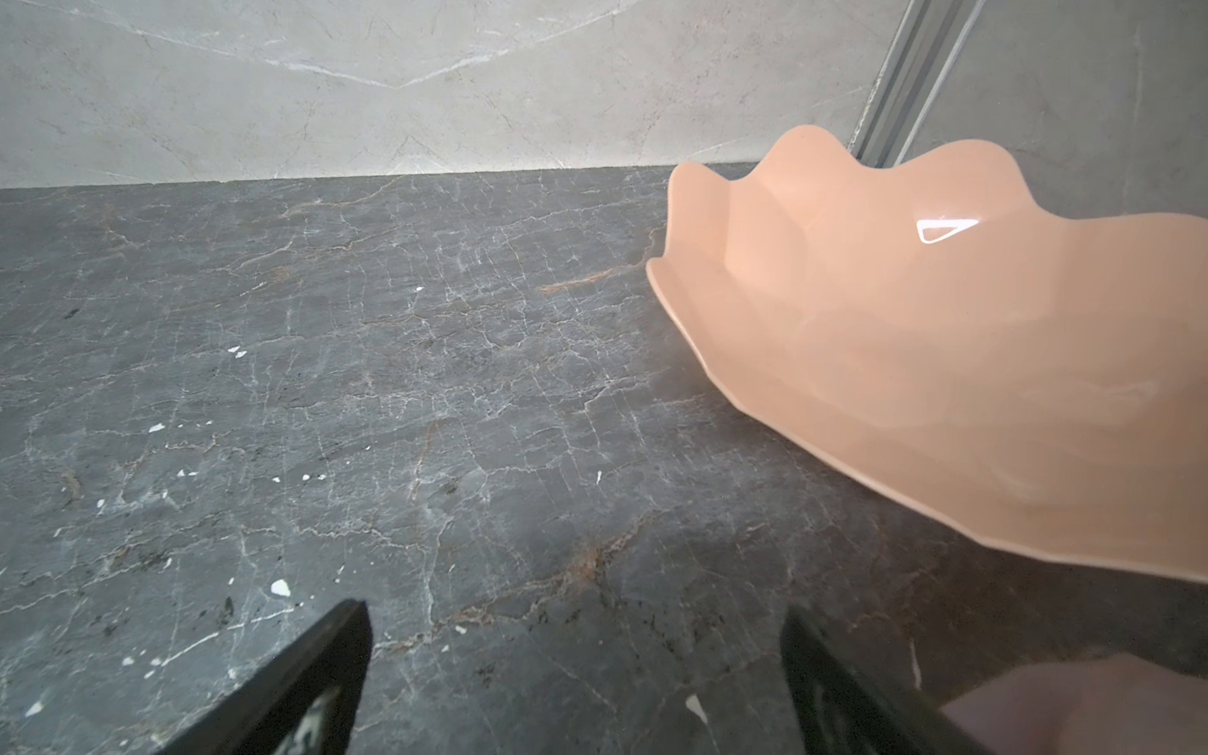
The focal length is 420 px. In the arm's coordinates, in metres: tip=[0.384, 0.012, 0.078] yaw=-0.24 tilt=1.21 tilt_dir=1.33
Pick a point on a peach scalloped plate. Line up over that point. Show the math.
Peach scalloped plate: pixel (966, 341)
Spot straight below the gripper: (576, 681)
Error right in the image: about 0.212 m
Error up in the image: about 0.138 m
Image right, in the arm's axes = (cos(yaw), sin(yaw)) = (cos(-0.24), sin(-0.24)) = (0.971, -0.238)
Image up, in the arm's axes = (-sin(yaw), cos(yaw)) = (0.238, 0.971)
Move = error right * image right + error up * image up = 0.212 * (0.971, -0.238) + 0.138 * (0.238, 0.971) = (0.239, 0.084) m
Target = tip + move = (0.384, 0.012) + (0.239, 0.084) = (0.623, 0.096) m
Length of the move = sqrt(0.239^2 + 0.084^2) = 0.253 m
Lined up before moving (within 0.02 m)? 0.253 >= 0.02, so no
